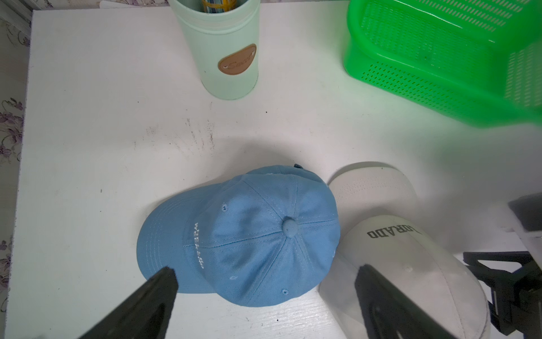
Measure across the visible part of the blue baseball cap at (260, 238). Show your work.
True span ≈ 26.6 cm
Edges: (143, 275), (337, 214)
Span in the image = sqrt((337 - 143)^2 + (275 - 214)^2) = 203 px
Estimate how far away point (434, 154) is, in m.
0.35
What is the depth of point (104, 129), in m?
0.32
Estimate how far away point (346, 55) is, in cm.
34.5
